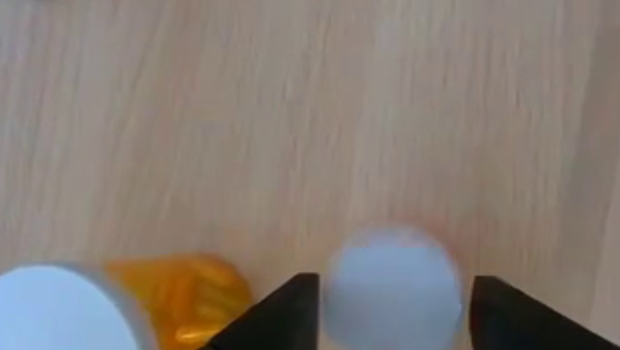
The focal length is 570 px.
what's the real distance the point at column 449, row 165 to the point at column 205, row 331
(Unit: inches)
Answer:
3.0 in
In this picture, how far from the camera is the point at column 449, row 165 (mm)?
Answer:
152 mm
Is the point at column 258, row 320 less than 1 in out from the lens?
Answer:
No
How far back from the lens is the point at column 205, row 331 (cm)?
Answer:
14.3 cm
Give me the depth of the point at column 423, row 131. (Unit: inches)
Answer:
6.1 in
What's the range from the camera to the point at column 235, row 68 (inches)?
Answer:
6.7 in
